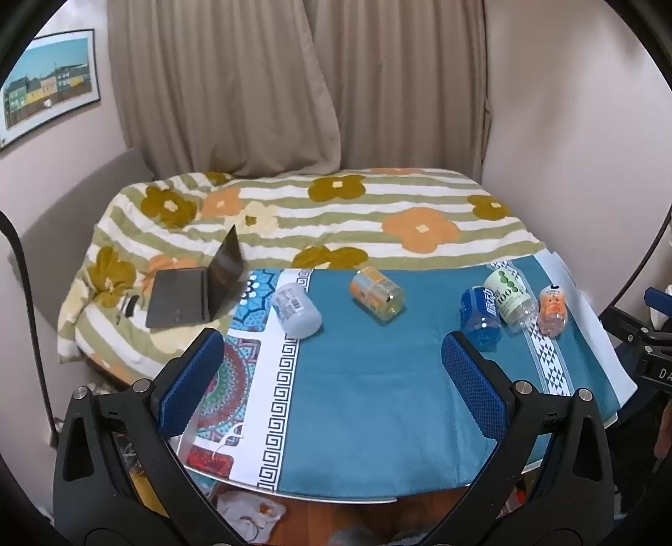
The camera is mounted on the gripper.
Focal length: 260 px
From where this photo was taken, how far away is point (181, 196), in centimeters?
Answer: 116.1 centimeters.
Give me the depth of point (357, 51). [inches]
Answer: 40.2 inches.
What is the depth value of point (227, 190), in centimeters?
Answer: 124.5 centimeters.
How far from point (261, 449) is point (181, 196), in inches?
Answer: 50.3 inches.
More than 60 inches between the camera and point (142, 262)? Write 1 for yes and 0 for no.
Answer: 0
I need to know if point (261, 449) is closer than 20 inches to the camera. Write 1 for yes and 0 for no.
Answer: 1
